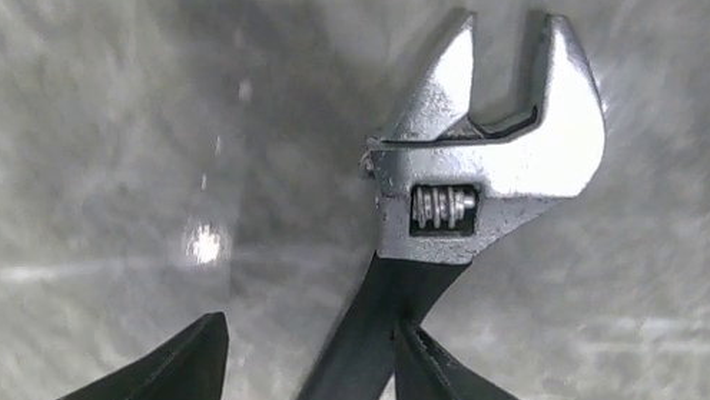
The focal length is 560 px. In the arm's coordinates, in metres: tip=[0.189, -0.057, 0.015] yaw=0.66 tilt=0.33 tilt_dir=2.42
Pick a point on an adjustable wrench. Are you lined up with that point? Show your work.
Adjustable wrench: pixel (457, 181)
Where the gripper would land: (315, 304)
Error right in the picture ≈ 0.035 m
Error up in the picture ≈ 0.043 m
Picture right, in the arm's axes = (cos(yaw), sin(yaw)) = (cos(0.66), sin(0.66)) = (0.790, 0.613)
Picture up, in the arm's axes = (-sin(yaw), cos(yaw)) = (-0.613, 0.790)
Move = error right · picture right + error up · picture up = 0.035 · (0.790, 0.613) + 0.043 · (-0.613, 0.790) = (0.001, 0.055) m
Goal = tip + move = (0.189, -0.057) + (0.001, 0.055) = (0.190, -0.002) m
Length of the move = √(0.001² + 0.055²) = 0.055 m
Lined up (within 0.02 m)? 0.055 ≥ 0.02, so no
